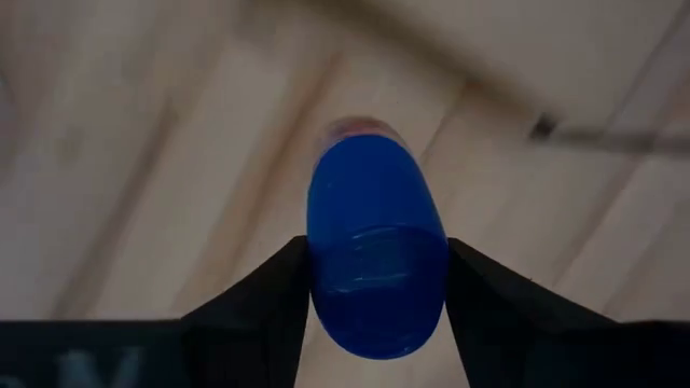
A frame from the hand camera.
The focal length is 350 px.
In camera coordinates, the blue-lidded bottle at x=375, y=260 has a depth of 8.8 centimetres.
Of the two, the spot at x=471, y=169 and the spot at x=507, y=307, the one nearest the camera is the spot at x=507, y=307.
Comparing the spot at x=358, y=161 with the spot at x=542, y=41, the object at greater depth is the spot at x=542, y=41.
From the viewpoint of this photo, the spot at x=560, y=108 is 19.0 centimetres away.
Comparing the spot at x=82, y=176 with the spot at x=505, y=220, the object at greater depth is the spot at x=505, y=220.
